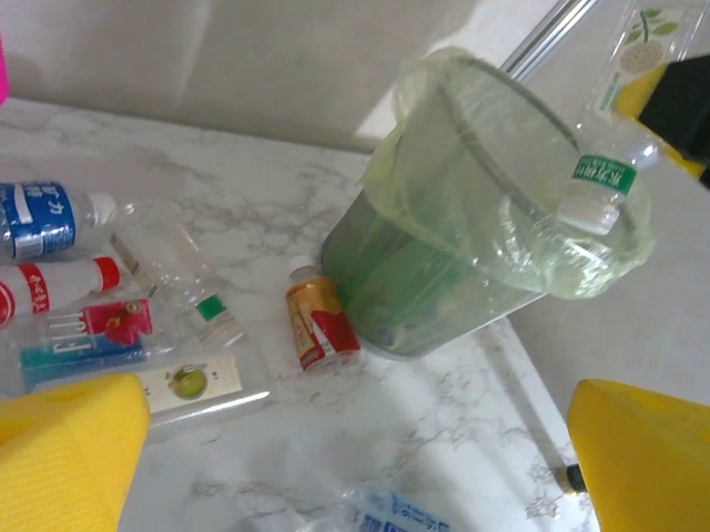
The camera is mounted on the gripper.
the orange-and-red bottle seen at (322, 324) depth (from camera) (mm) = 454
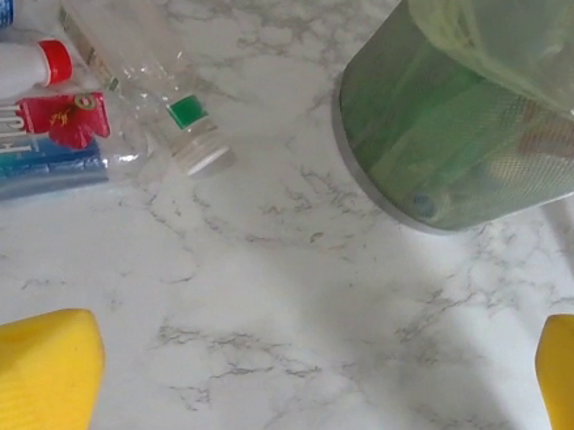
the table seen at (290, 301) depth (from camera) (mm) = 405
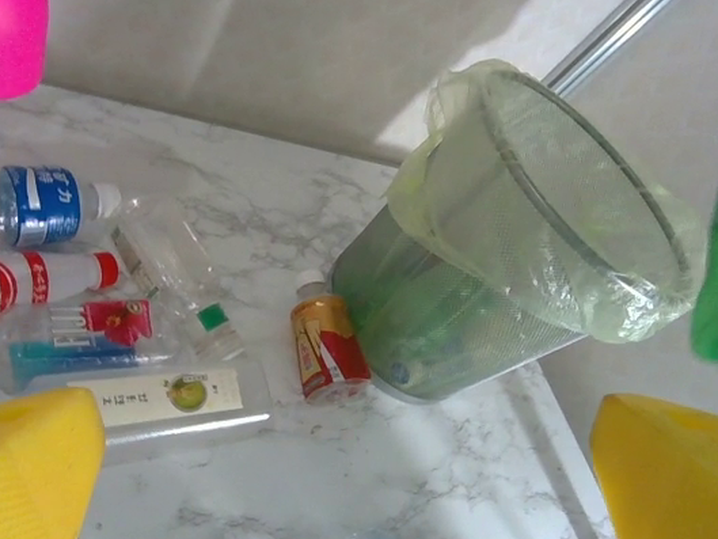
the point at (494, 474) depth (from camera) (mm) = 614
